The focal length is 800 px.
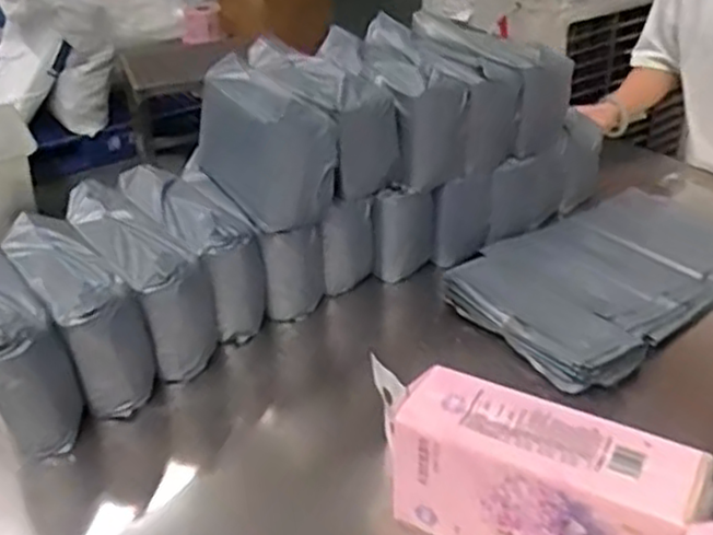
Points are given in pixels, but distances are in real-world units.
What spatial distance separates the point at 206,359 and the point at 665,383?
56.0 cm

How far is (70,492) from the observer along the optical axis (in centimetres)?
87.9

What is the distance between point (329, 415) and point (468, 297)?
0.297 meters

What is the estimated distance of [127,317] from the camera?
2.841 feet

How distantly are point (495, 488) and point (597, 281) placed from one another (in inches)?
20.07

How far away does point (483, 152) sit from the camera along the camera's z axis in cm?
115.5

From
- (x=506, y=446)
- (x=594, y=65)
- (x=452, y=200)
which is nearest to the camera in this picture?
(x=506, y=446)

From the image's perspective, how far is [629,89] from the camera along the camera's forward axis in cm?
153.2

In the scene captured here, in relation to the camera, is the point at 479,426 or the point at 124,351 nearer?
the point at 479,426

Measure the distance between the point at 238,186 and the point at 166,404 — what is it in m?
0.299

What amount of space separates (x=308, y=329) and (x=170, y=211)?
0.830 ft

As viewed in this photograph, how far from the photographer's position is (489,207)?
120.9 cm

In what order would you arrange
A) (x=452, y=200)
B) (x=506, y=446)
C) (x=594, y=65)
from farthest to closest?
1. (x=594, y=65)
2. (x=452, y=200)
3. (x=506, y=446)

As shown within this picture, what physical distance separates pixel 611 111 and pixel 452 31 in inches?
12.67

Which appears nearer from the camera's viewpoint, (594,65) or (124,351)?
(124,351)

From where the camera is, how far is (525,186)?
124.2 cm

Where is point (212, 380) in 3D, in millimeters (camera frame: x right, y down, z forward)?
(-180, 141, 1003)

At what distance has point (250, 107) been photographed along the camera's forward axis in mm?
1029

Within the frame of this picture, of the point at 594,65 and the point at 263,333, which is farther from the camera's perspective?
the point at 594,65

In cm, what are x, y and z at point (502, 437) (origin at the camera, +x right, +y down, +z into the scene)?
(12.5, 14.6, 69.8)

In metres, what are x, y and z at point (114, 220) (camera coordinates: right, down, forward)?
(-0.316, -0.061, 1.037)

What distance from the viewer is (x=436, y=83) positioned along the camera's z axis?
1067mm

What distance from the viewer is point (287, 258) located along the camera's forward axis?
1.039 m
